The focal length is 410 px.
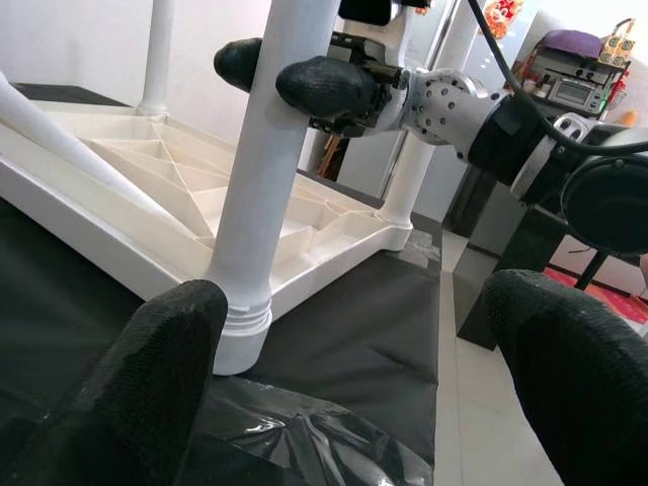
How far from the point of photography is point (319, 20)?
0.21m

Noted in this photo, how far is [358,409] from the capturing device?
0.28 meters

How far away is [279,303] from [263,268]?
7.5cm

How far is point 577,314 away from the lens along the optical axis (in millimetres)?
72

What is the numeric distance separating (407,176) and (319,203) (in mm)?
120

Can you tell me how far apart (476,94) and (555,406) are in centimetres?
26.4

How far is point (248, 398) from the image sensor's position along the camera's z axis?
0.847 ft

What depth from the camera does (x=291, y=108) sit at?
220 mm

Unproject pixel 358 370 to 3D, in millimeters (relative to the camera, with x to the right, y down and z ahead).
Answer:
(25, 98, 318)

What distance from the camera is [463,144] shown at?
304 millimetres

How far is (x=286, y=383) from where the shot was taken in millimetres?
280

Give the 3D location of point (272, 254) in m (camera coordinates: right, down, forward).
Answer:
(-0.034, 0.008, 0.266)

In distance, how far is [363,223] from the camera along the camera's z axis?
21.33 inches

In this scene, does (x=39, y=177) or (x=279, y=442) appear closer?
(x=279, y=442)

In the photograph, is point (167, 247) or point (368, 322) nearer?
point (167, 247)

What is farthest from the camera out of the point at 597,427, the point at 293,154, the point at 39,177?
the point at 39,177

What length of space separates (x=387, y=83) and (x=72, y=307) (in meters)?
0.26

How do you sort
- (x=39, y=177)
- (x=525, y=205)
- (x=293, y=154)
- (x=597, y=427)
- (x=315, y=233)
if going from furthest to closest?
(x=315, y=233), (x=39, y=177), (x=525, y=205), (x=293, y=154), (x=597, y=427)

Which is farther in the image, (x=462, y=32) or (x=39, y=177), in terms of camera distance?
(x=462, y=32)

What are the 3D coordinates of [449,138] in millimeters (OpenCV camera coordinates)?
(93, -79, 311)

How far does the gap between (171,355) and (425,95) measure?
28.9cm

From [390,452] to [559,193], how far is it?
7.79 inches

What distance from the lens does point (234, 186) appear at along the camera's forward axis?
24.0 cm
